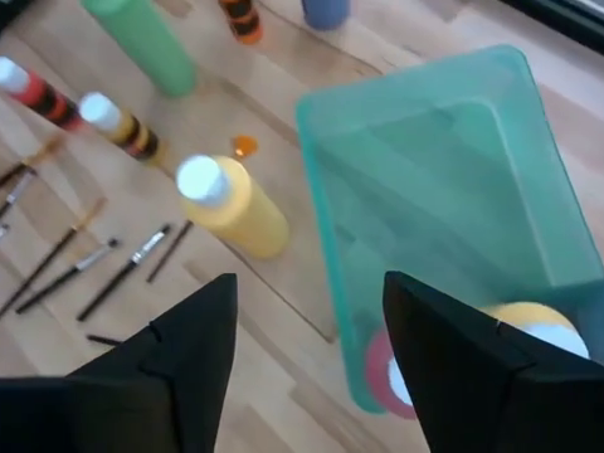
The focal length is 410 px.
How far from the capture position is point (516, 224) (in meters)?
0.364

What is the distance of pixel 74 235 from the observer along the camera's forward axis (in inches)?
16.75

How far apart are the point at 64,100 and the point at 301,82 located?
0.260 meters

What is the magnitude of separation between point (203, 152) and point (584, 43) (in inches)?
14.90

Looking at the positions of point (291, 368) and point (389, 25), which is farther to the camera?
point (389, 25)

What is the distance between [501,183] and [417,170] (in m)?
0.074

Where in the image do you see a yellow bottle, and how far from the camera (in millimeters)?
[239,208], 258 millimeters

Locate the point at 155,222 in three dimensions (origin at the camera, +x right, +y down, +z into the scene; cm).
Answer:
(-15.2, -0.5, 41.5)

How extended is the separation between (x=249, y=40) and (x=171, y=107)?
0.369ft

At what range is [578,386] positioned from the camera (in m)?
0.050

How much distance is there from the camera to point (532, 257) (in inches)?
14.03

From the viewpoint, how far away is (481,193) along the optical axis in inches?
14.76

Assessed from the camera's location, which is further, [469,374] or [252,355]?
[252,355]

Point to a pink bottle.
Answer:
(383,379)

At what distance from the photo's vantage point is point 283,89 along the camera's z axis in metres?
0.428

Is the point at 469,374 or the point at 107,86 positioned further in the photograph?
the point at 107,86

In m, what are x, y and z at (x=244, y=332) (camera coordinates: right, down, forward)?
(-0.054, 0.098, 0.377)

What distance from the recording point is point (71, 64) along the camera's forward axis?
1.574ft

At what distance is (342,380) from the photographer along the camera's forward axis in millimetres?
356
